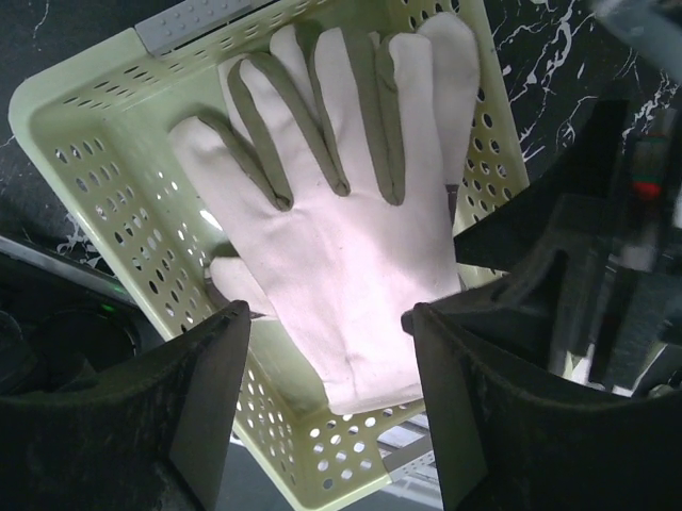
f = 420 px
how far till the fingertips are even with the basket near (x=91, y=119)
11.2 centimeters.
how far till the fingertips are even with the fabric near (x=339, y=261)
8.6 centimeters.
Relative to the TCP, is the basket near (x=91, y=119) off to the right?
No.
